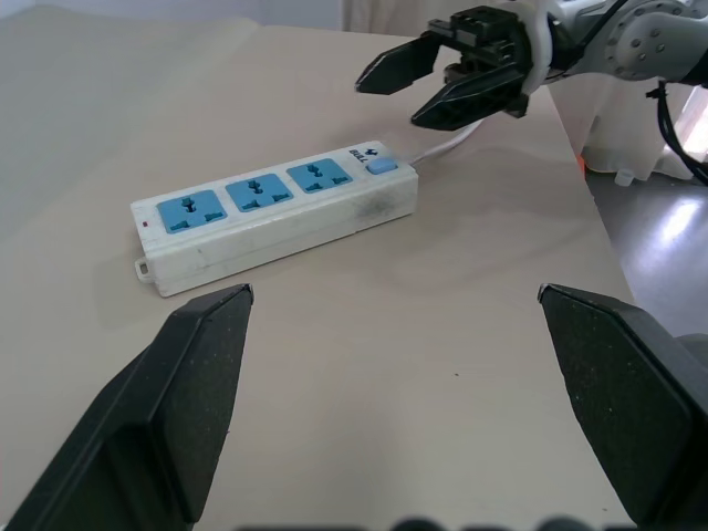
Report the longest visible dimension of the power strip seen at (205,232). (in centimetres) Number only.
17.4
